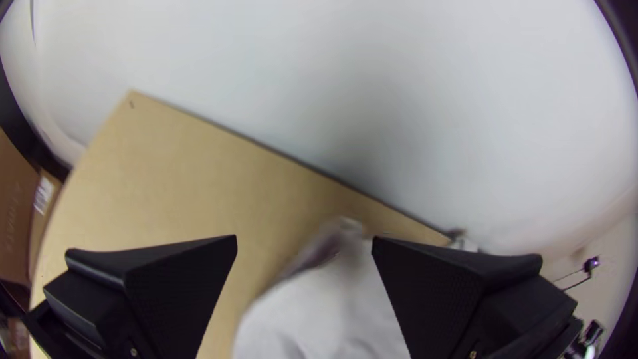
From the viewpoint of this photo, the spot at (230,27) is 19 cm away.
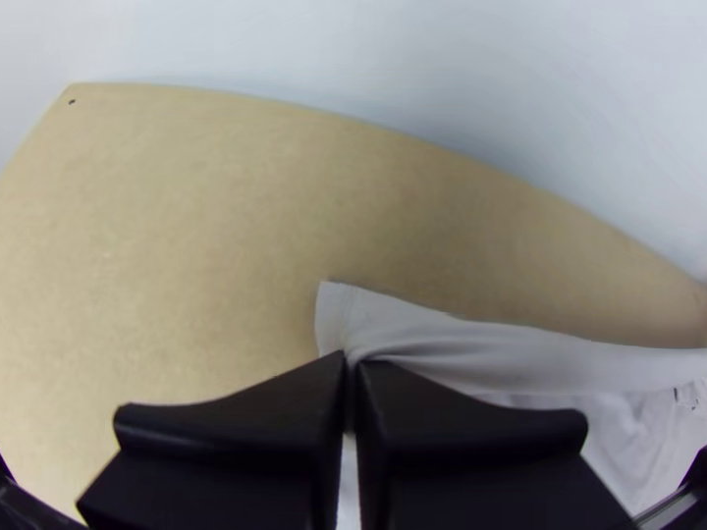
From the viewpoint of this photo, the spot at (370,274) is 19 cm away.
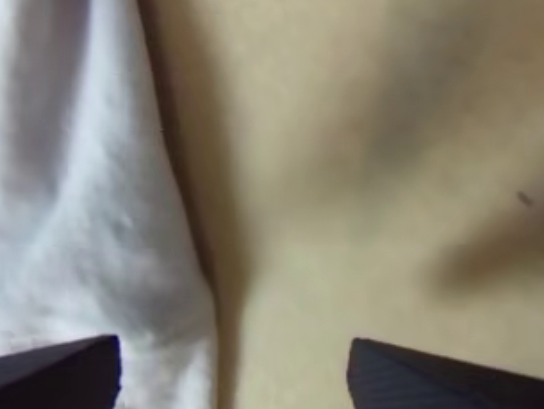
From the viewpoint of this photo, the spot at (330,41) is 11 cm away.
